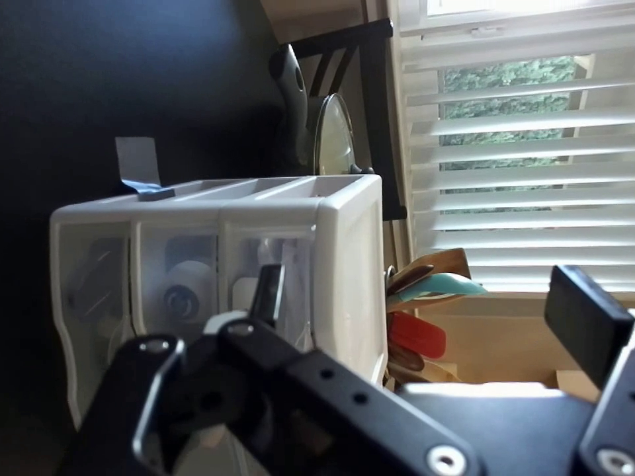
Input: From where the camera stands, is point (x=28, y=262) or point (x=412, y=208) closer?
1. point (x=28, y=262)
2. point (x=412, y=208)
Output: 1
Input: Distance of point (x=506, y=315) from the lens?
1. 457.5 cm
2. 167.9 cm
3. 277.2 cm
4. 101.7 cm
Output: 2
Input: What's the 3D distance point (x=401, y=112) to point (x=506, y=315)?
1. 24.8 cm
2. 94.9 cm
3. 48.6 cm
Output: 2
